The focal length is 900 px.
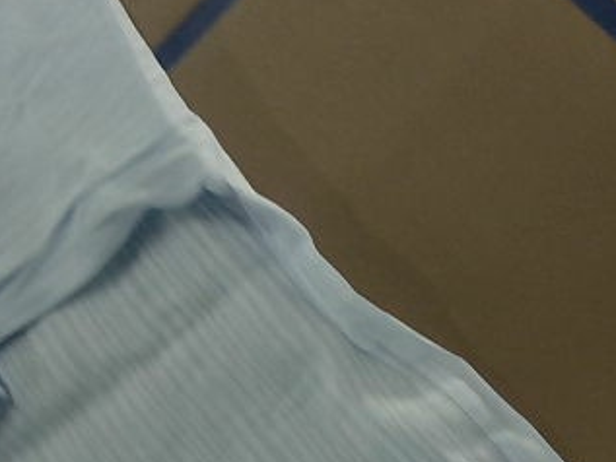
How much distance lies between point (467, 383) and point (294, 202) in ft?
0.27

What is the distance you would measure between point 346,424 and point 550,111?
123 mm

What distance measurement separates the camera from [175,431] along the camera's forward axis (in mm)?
309

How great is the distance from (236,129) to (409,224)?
0.228 ft

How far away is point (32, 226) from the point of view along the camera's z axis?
322mm

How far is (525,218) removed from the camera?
0.979 ft

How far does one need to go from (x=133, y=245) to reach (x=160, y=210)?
0.02 meters

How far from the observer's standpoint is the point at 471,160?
0.30m

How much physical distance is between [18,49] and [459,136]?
16.3 centimetres

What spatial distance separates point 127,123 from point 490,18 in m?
0.13

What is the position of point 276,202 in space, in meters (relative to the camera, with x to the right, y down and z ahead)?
(-0.011, -0.010, 0.312)

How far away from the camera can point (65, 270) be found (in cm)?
31.8

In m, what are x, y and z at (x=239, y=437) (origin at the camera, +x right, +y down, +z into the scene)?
(-0.023, 0.071, 0.305)

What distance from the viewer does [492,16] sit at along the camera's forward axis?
12.07 inches

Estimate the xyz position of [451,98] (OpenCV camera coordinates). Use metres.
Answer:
(0.048, -0.045, 0.306)

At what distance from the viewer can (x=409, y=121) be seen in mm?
308

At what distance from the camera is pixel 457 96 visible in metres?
0.31

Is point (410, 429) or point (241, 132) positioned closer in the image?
point (410, 429)

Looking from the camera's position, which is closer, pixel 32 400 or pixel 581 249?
pixel 581 249

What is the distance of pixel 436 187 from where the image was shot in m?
0.30

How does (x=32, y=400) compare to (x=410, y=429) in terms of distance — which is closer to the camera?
(x=410, y=429)
